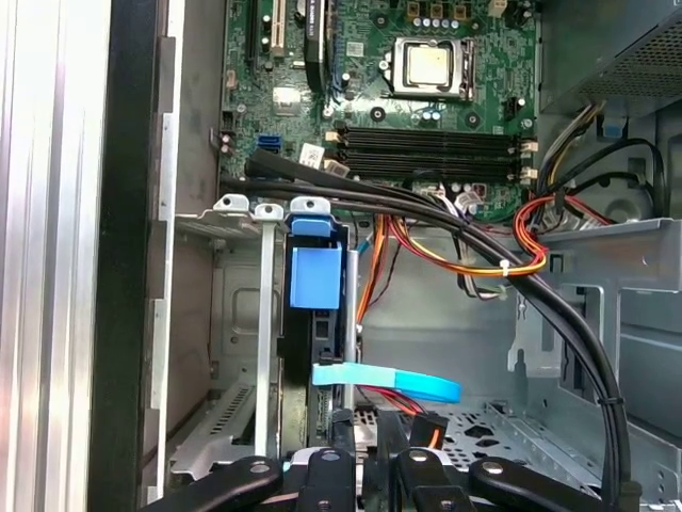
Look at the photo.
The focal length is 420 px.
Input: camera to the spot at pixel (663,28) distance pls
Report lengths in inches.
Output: 8.8 inches
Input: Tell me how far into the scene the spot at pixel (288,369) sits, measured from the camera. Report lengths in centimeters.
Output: 18.7 centimeters
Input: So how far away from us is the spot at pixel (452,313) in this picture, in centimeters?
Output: 34.6 centimeters
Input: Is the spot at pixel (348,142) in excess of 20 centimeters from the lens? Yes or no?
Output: Yes
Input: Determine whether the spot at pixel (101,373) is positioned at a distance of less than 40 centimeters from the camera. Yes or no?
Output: Yes
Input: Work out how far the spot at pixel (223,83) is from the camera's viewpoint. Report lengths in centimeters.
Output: 32.5 centimeters
